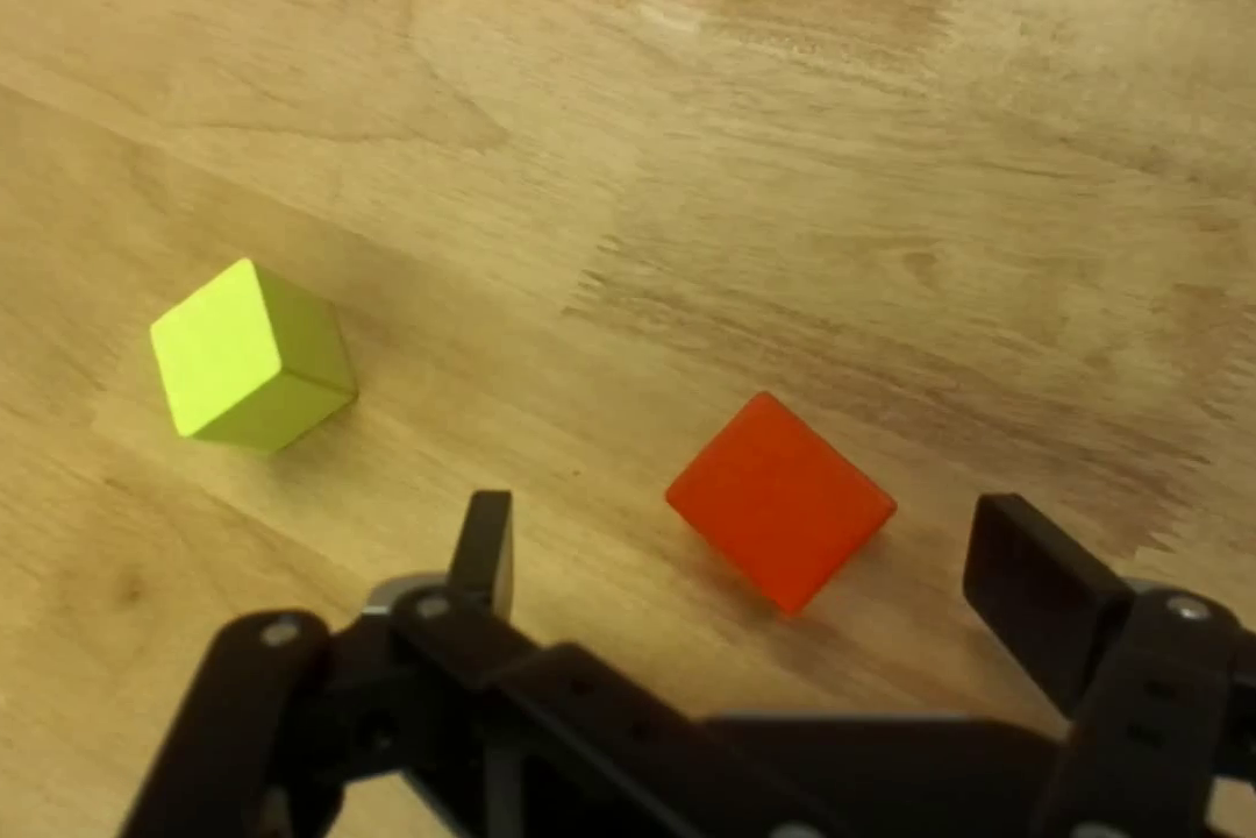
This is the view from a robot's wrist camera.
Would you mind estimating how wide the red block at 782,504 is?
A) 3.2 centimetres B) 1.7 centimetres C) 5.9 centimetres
A
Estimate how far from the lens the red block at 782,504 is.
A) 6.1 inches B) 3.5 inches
A
